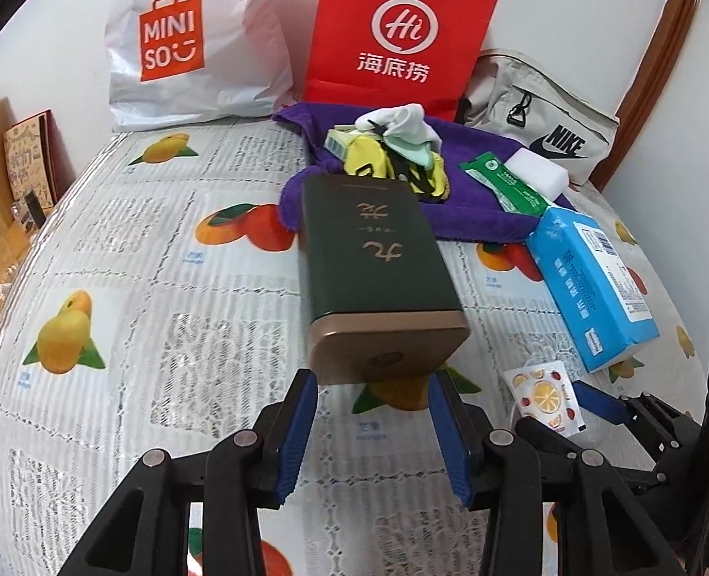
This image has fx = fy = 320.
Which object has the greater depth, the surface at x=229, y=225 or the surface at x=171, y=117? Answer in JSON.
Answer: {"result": "surface at x=171, y=117"}
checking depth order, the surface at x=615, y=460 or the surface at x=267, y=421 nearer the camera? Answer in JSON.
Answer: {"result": "surface at x=267, y=421"}
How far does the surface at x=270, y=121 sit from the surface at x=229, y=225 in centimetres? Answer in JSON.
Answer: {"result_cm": 20.7}
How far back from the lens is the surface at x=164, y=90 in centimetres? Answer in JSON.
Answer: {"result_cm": 26.6}
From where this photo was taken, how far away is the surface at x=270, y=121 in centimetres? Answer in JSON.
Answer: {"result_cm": 36.3}
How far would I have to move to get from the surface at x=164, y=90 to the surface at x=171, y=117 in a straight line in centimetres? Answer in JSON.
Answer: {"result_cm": 4.8}
